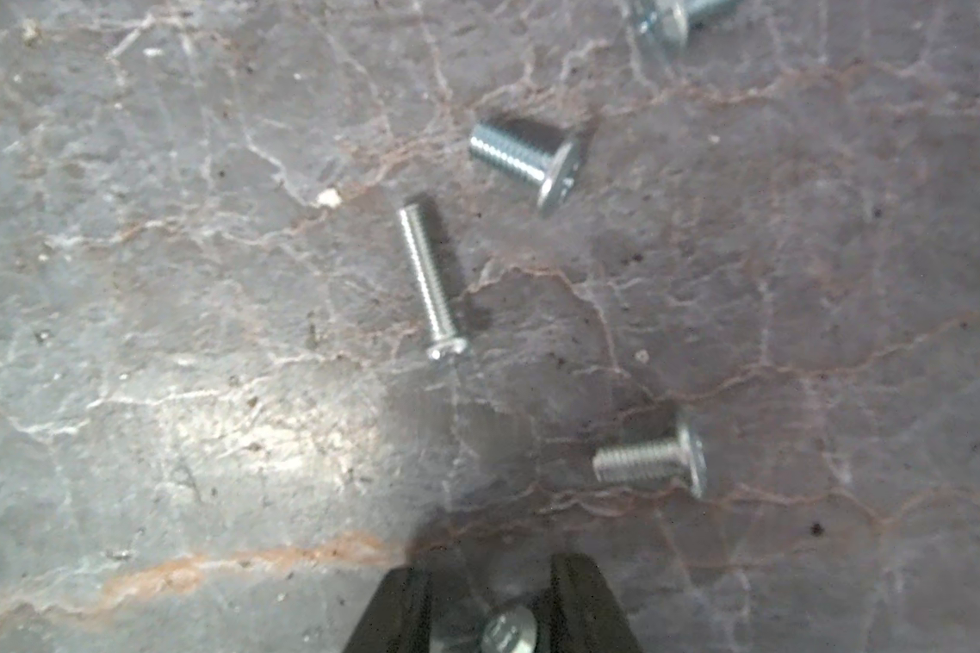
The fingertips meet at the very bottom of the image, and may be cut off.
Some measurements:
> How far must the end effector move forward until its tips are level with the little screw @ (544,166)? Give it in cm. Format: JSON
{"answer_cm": 1.7}
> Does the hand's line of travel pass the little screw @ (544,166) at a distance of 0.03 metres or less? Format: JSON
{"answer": false}
